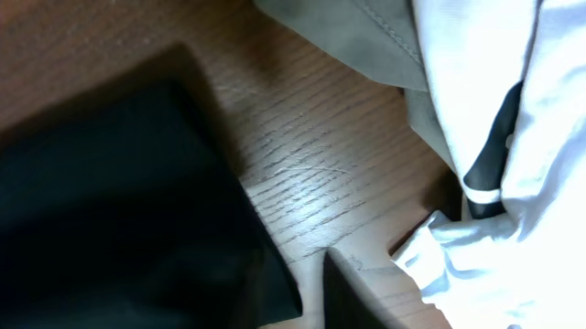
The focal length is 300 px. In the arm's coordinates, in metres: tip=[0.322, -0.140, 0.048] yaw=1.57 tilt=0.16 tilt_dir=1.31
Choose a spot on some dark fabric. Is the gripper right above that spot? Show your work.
Dark fabric: pixel (139, 250)
Going straight down, the gripper lands at: (271, 178)
Offset right in the picture ≈ -0.068 m
Offset up in the picture ≈ -0.033 m
Picture right, in the arm's axes = (cos(yaw), sin(yaw)) = (cos(1.57), sin(1.57)) = (0.001, 1.000)
Picture up, in the arm's axes = (-sin(yaw), cos(yaw)) = (-1.000, 0.001)
Move = offset right × picture right + offset up × picture up = -0.068 × (0.001, 1.000) + (-0.033) × (-1.000, 0.001) = (0.033, -0.068) m
Target = tip + move = (0.322, -0.140) + (0.033, -0.068) = (0.355, -0.208) m
Distance to move = √(0.033² + (-0.068)²) = 0.076 m
Lined up (within 0.02 m)? 0.076 ≥ 0.02, so no
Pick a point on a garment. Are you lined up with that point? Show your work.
Garment: pixel (493, 264)
Going straight down, the gripper lands at: (271, 178)
Offset right in the picture ≈ 0.106 m
Offset up in the picture ≈ -0.037 m
Picture right, in the arm's axes = (cos(yaw), sin(yaw)) = (cos(1.57), sin(1.57)) = (0.001, 1.000)
Picture up, in the arm's axes = (-sin(yaw), cos(yaw)) = (-1.000, 0.001)
Move = offset right × picture right + offset up × picture up = 0.106 × (0.001, 1.000) + (-0.037) × (-1.000, 0.001) = (0.037, 0.106) m
Target = tip + move = (0.322, -0.140) + (0.037, 0.106) = (0.359, -0.034) m
Distance to move = √(0.037² + 0.106²) = 0.112 m
Lined up (within 0.02 m)? 0.112 ≥ 0.02, so no
